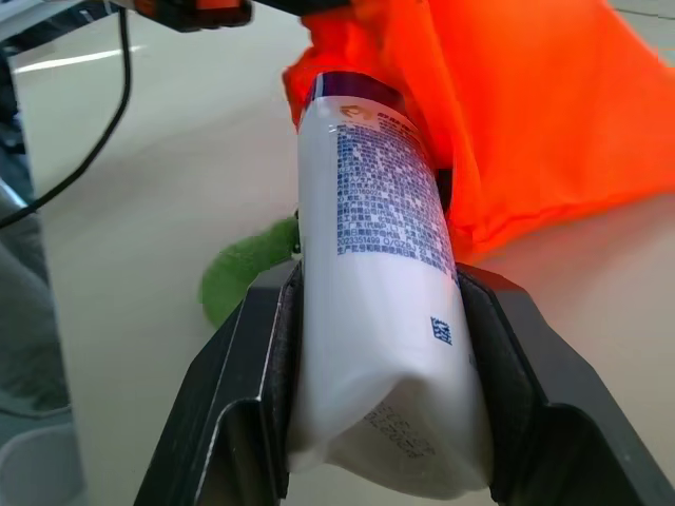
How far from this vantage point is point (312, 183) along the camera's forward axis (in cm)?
9.0

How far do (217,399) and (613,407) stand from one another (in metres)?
0.05

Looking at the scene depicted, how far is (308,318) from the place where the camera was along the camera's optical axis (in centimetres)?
7.0

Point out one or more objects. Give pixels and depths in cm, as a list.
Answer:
- white tube [373,285]: 6.6 cm

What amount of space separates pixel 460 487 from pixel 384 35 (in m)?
0.11

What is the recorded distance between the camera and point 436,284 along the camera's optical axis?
0.07 m

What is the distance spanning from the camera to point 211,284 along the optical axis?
173mm

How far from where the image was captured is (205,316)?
178 millimetres

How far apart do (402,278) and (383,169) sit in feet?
0.09

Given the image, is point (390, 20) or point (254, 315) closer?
point (254, 315)

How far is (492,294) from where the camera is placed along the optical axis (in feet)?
0.23

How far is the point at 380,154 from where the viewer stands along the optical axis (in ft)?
0.30

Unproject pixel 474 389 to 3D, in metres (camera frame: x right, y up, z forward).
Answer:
(0.022, -0.021, 0.064)

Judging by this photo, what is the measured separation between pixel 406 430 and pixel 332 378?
16mm

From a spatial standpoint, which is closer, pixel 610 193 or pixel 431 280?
pixel 431 280

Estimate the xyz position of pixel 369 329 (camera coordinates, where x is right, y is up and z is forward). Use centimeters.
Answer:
(0.5, -1.2, 6.2)

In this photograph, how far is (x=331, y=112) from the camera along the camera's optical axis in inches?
4.00

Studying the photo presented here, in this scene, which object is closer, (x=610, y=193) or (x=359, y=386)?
(x=359, y=386)
